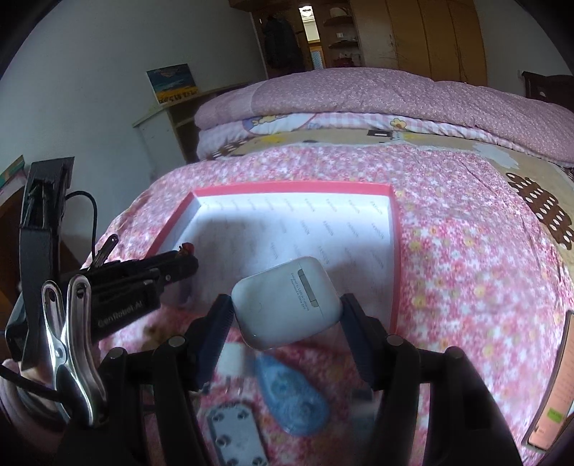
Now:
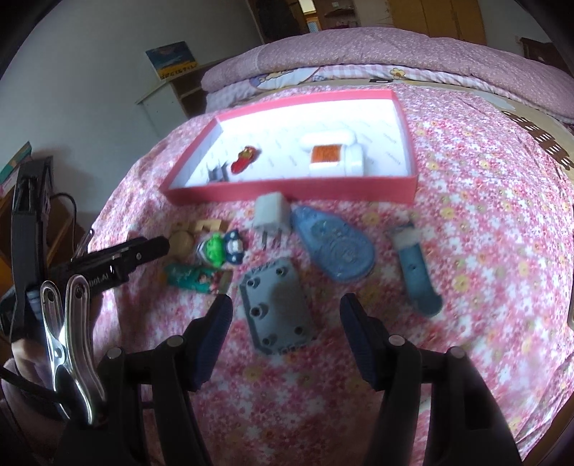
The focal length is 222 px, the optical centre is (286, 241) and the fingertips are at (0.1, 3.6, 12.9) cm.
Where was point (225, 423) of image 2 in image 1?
out of view
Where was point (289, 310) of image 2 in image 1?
[248, 446]
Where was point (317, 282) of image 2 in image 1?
[273, 429]
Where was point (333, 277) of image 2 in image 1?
[288, 429]
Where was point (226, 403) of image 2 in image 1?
out of view
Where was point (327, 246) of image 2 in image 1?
[285, 402]
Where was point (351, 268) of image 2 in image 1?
[305, 425]
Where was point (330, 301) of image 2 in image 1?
[283, 444]
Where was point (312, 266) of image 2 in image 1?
[270, 414]
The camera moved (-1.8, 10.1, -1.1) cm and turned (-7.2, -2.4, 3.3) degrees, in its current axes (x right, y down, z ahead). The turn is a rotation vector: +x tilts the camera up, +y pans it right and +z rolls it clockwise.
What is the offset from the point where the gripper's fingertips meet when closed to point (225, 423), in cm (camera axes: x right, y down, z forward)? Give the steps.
In image 1: out of view, so can't triangulate
Estimated depth ≈ 11.4 cm
Right of the camera ≈ -4.4 cm
Down from the camera ≈ 13.1 cm
From the fingertips = (right, down, depth) − fingertips = (-4.4, 13.1, 11.4) − (0.1, 3.6, 12.9) = (-4.5, 9.5, -1.5) cm
Between the fingers? no
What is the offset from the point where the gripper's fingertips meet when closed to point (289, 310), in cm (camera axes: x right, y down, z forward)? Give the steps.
In image 1: (248, 446)
Lens distortion: too large to triangulate
Estimated depth ≈ 14.7 cm
Right of the camera ≈ 0.1 cm
Down from the camera ≈ 4.8 cm
From the fingertips = (right, down, depth) − fingertips = (0.1, 4.8, 14.7) − (0.1, 3.6, 12.9) = (0.0, 1.2, 1.8) cm
Between the fingers? maybe
